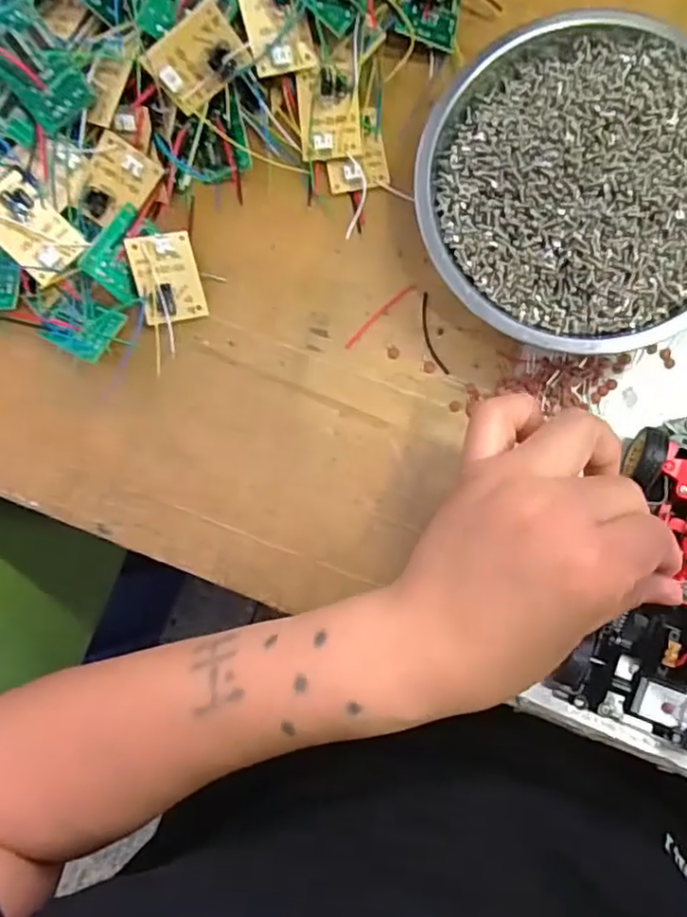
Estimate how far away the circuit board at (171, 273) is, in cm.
31.5
